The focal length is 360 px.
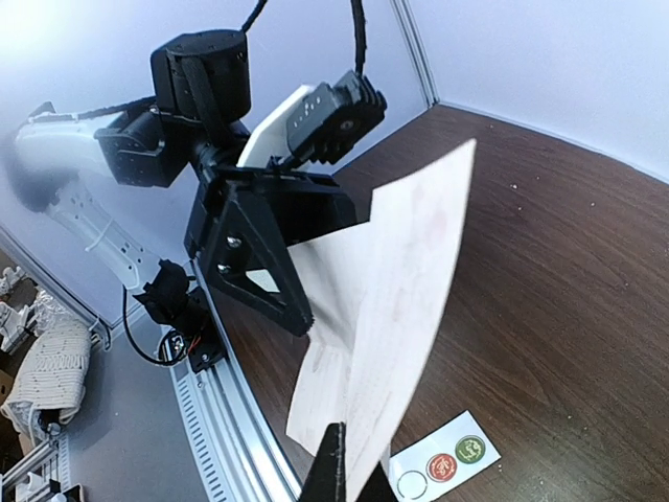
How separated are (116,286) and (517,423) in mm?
786

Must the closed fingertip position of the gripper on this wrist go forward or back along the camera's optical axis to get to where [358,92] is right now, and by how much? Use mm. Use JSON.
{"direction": "forward", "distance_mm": 72}

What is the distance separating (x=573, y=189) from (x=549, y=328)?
0.26 m

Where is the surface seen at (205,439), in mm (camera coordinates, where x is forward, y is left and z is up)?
(433, 192, -273)

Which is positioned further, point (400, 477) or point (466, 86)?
point (466, 86)

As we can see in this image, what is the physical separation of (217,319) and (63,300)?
0.40m

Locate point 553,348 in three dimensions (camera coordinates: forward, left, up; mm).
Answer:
(348, -248, -116)

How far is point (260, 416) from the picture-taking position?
0.44 m

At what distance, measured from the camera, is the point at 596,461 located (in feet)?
0.80

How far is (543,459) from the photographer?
0.900 feet

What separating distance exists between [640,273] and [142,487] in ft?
2.55

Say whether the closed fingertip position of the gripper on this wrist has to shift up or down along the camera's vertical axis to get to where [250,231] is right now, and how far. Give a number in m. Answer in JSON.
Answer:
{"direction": "up", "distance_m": 0.064}

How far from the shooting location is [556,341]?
352 mm

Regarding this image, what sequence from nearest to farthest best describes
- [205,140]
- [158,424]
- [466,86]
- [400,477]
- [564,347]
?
[205,140] < [400,477] < [564,347] < [158,424] < [466,86]

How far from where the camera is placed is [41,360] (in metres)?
0.57

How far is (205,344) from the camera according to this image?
1.806ft

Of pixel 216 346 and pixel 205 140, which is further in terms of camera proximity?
pixel 216 346

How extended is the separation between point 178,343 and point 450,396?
18.92 inches

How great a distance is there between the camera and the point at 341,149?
0.20 metres

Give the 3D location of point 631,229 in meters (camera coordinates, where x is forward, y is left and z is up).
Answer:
(0.393, -0.425, 0.028)

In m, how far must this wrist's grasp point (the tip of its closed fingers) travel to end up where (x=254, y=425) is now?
0.40

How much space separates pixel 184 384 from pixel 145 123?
1.424 ft

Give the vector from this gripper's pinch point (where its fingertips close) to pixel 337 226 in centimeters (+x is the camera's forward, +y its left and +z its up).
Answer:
(12.5, 0.3, 6.8)

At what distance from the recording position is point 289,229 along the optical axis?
217 millimetres

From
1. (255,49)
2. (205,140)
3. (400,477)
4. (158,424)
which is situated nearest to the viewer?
(205,140)

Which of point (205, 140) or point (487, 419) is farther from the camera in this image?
point (487, 419)

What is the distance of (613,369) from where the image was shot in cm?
29.7
